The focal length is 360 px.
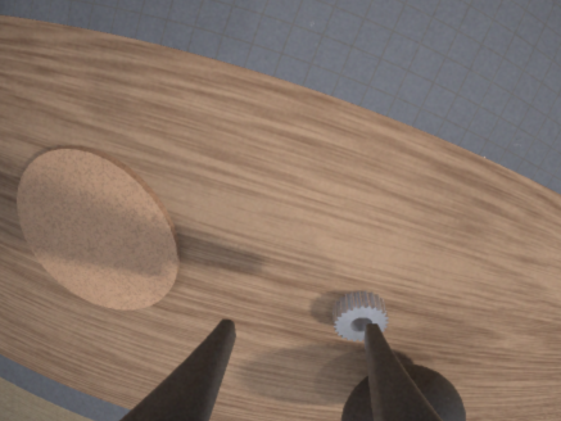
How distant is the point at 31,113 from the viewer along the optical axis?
0.125 meters

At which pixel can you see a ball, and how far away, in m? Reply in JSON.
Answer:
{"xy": [430, 386], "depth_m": 0.153}

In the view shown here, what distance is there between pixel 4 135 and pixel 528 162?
0.232m

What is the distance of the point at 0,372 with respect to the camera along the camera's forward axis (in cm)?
26.2

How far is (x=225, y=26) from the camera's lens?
107mm

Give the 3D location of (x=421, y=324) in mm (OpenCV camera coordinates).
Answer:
(74, 61, 173)

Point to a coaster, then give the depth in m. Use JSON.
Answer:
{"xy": [98, 227], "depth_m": 0.148}

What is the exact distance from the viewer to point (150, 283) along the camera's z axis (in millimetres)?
162

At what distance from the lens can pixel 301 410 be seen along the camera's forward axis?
22.6 centimetres

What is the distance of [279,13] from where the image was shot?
10.4 cm

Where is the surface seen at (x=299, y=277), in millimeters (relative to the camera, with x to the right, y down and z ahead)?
(8, 30, 159)

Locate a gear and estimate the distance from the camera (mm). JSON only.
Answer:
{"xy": [357, 308], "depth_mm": 153}

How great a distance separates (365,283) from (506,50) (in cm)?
11.6

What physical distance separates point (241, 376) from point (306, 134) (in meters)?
0.157

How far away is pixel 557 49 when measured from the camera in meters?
0.096

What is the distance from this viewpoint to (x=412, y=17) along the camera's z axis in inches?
3.93

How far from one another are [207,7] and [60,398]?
34.4cm
